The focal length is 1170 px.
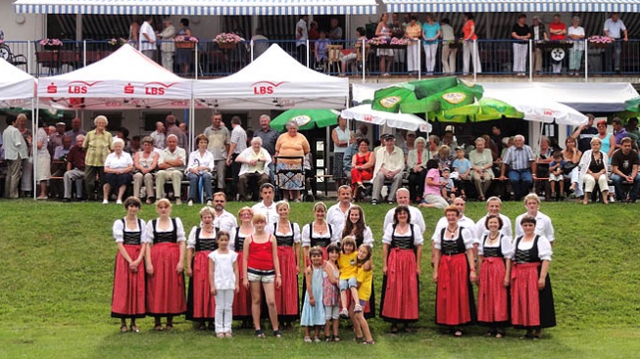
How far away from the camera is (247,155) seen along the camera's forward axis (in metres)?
21.6

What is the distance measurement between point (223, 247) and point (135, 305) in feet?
4.57

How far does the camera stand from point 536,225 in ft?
50.5

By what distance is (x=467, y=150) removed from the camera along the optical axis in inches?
931

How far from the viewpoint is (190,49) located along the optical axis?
2988cm

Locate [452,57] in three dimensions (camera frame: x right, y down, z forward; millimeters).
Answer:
(3384, -3133, 29939)

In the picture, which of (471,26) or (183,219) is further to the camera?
(471,26)

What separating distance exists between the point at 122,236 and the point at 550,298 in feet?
18.3

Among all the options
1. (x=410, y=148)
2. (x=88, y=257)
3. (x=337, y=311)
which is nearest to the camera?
(x=337, y=311)

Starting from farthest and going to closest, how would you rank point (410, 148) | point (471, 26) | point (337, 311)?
point (471, 26)
point (410, 148)
point (337, 311)

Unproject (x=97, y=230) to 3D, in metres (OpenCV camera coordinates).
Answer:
(-3.72, 0.85, 19.53)

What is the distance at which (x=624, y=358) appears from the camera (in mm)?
13589

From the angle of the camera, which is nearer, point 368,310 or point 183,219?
point 368,310

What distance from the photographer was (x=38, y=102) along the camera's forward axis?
23.7m

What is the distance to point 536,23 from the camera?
100 ft

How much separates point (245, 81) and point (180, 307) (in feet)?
26.1

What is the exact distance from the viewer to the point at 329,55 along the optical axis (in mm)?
29880

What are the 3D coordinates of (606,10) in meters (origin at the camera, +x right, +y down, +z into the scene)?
(7.37, -4.37, 30.17)

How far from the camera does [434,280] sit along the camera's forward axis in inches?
601

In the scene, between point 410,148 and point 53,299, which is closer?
point 53,299

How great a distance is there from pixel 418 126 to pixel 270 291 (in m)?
8.14

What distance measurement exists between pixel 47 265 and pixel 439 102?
7.99 meters

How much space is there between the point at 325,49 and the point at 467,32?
12.0ft
